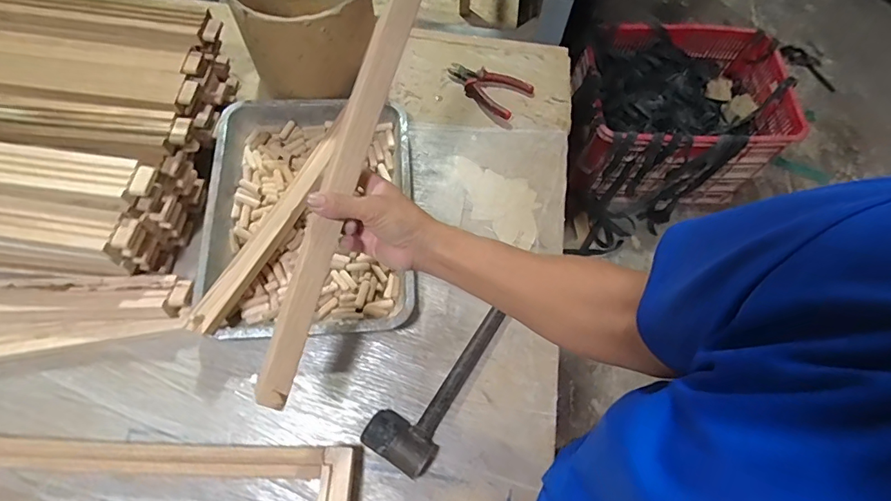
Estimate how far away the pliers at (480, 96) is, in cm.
84.9
